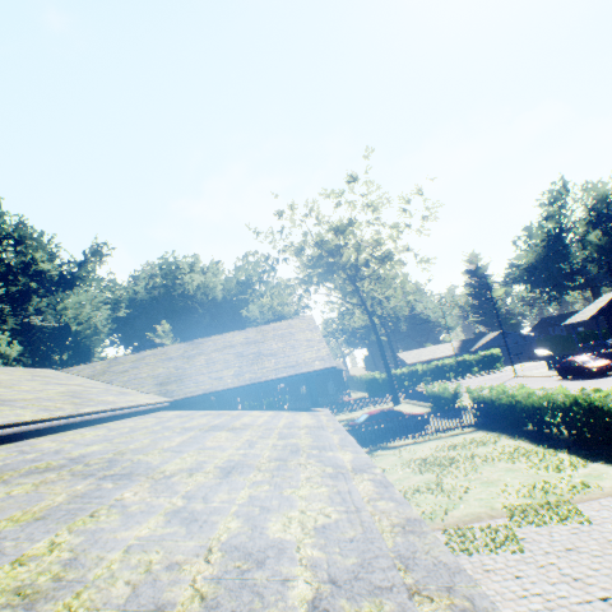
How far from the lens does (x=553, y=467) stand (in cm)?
1366

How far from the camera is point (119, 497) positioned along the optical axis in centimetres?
240

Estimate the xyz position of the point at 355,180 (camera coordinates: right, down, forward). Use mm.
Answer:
(4120, -10929, 36572)

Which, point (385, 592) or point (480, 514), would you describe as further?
point (480, 514)

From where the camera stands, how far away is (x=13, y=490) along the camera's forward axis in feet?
8.29

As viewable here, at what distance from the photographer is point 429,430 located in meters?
22.5

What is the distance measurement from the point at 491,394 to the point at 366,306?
2170 centimetres

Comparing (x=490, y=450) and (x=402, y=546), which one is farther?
(x=490, y=450)

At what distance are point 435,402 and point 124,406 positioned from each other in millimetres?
27477

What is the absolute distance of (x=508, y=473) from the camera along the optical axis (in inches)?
545

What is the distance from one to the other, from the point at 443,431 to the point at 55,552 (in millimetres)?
23163

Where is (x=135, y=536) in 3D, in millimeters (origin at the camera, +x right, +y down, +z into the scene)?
(-791, 1067, 1802)

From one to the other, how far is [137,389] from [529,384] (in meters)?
35.5

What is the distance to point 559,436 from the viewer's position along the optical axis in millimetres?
17384

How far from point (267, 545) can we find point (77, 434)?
15.5 feet

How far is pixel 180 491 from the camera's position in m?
2.56

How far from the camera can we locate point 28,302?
39.5 m

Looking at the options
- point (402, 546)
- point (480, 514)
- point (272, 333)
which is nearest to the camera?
point (402, 546)

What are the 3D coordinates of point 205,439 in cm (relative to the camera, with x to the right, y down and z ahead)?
(-125, 166, 492)

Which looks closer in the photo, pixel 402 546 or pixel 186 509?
pixel 402 546

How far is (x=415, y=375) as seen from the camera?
61.6 m

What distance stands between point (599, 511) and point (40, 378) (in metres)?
14.6

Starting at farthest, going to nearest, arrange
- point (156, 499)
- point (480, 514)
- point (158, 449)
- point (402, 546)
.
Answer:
point (480, 514)
point (158, 449)
point (156, 499)
point (402, 546)
